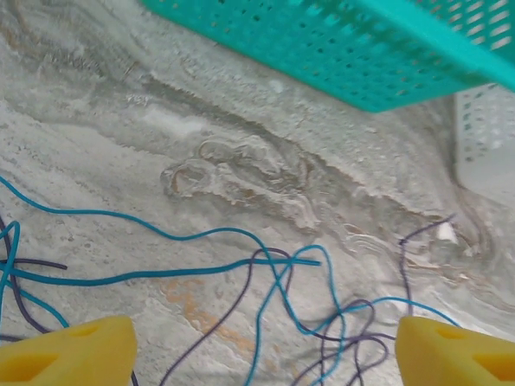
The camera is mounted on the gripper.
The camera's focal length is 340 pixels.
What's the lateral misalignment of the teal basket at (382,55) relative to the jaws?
right: 6.5cm
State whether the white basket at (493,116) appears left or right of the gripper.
right
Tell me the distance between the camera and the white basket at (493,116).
25.4cm
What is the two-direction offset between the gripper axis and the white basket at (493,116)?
right: 17.3cm, up: 2.5cm
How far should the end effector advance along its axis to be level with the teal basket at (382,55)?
13.7cm
